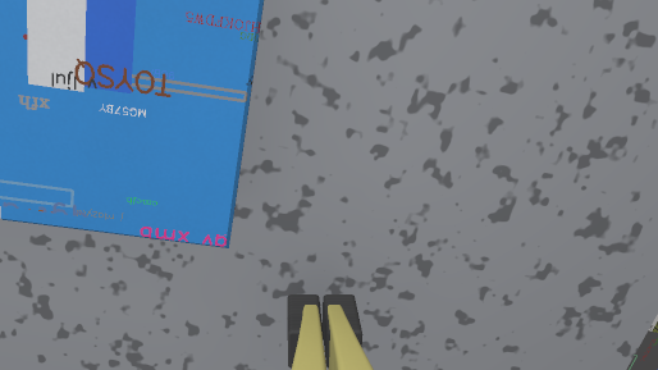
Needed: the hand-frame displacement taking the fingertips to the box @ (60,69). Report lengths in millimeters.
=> The box @ (60,69) is 54 millimetres to the left, 71 millimetres up and 16 millimetres back.
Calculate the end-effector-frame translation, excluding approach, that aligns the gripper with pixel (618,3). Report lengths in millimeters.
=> That's 70 millimetres to the right and 82 millimetres up.
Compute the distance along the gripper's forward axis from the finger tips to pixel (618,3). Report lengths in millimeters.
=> Close to 12 millimetres.
